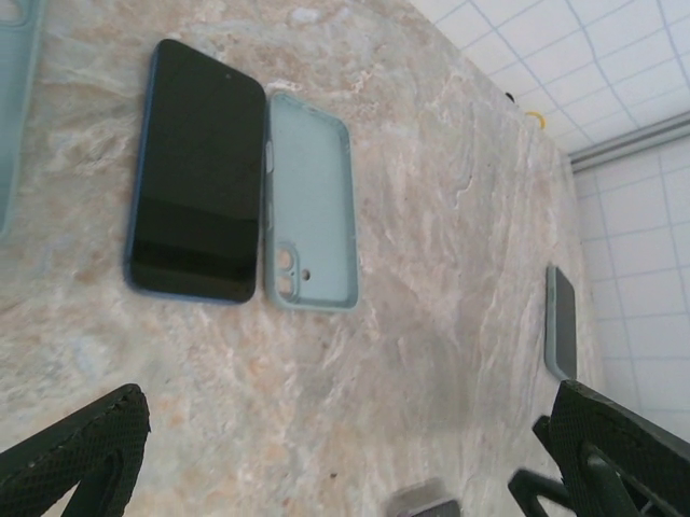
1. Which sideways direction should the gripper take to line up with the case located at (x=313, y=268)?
Left.
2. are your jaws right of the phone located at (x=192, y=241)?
Yes.
